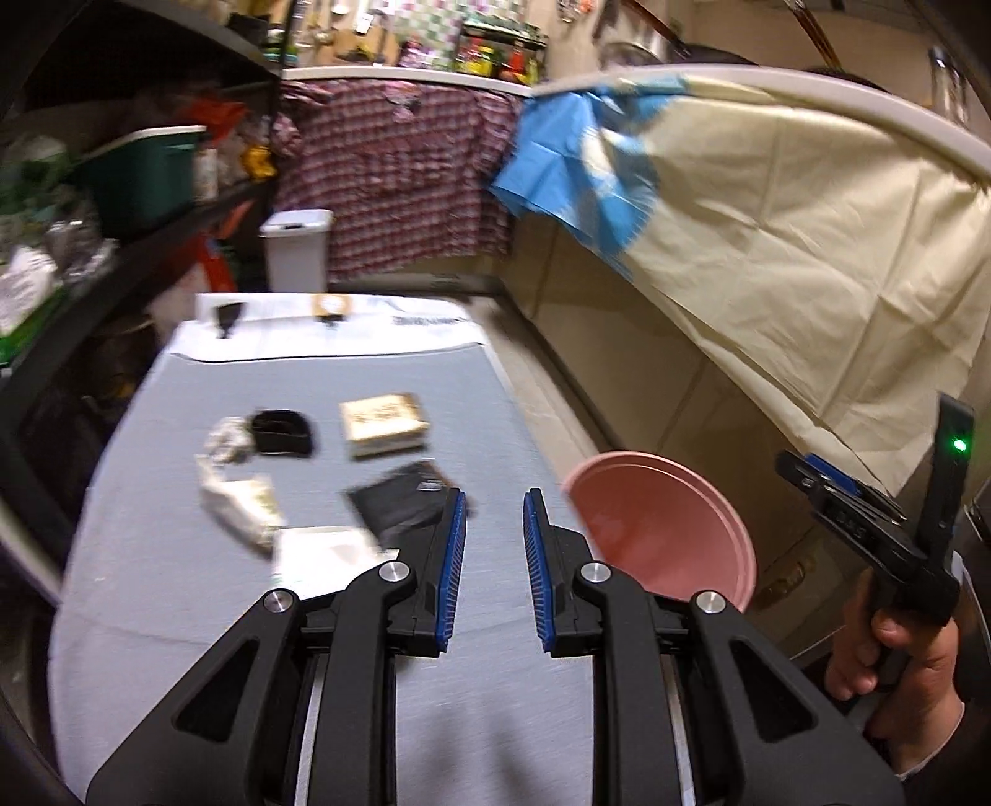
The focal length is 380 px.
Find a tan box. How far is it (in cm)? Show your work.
Pixel: (384, 425)
Opposite edges: (344, 432), (423, 416)
Size in pixels = √((423 − 344)² + (432 − 416)²) = 81 px
True size ≈ 7.4 cm
Distance = focal length × true size ÷ size in pixels = 380 × 7.4 ÷ 81 = 34.7 cm
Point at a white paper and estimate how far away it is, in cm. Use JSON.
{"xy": [326, 552], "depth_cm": 24.0}
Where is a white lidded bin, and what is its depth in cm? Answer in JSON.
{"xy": [296, 248], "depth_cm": 89.0}
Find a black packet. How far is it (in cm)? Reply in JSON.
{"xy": [397, 506], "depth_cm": 29.0}
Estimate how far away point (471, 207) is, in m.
1.151
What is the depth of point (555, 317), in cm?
99.2
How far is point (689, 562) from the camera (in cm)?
44.1
